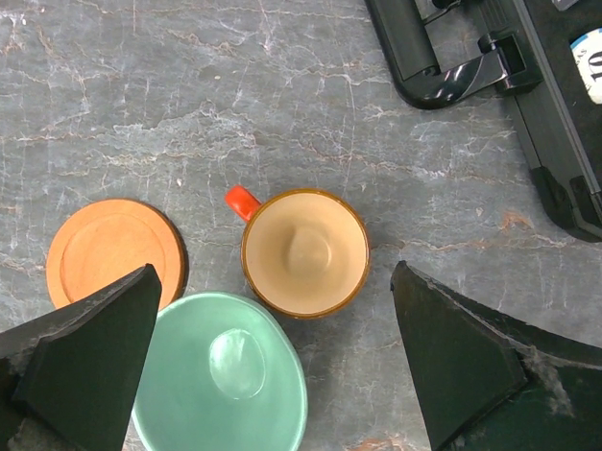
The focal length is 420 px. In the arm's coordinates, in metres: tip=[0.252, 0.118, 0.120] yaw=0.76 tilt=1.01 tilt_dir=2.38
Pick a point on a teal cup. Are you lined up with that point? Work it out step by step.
Teal cup: at (220, 401)
Spot straight below the gripper: (284, 276)
Offset right in the image ≈ -0.042 m
Offset up in the image ≈ -0.076 m
Image right, in the arm's axes = (cos(yaw), sin(yaw)) = (cos(0.76), sin(0.76)) = (0.725, 0.689)
Image up, in the arm's axes = (-sin(yaw), cos(yaw)) = (-0.689, 0.725)
Move = offset right * image right + offset up * image up = -0.042 * (0.725, 0.689) + (-0.076) * (-0.689, 0.725) = (0.022, -0.084) m
Goal = tip + move = (0.252, 0.118) + (0.022, -0.084) = (0.274, 0.034) m
Length of the move = sqrt(0.022^2 + (-0.084)^2) = 0.087 m
Lined up (within 0.02 m)? 0.087 >= 0.02, so no
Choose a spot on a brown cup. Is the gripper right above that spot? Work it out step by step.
Brown cup: at (305, 243)
Spot straight below the gripper: (284, 276)
Offset right in the image ≈ 0.011 m
Offset up in the image ≈ 0.016 m
Image right, in the arm's axes = (cos(yaw), sin(yaw)) = (cos(0.76), sin(0.76)) = (0.725, 0.689)
Image up, in the arm's axes = (-sin(yaw), cos(yaw)) = (-0.689, 0.725)
Move = offset right * image right + offset up * image up = 0.011 * (0.725, 0.689) + 0.016 * (-0.689, 0.725) = (-0.003, 0.019) m
Goal = tip + move = (0.252, 0.118) + (-0.003, 0.019) = (0.249, 0.137) m
Length of the move = sqrt((-0.003)^2 + 0.019^2) = 0.019 m
Lined up (within 0.02 m)? 0.019 < 0.02, so yes
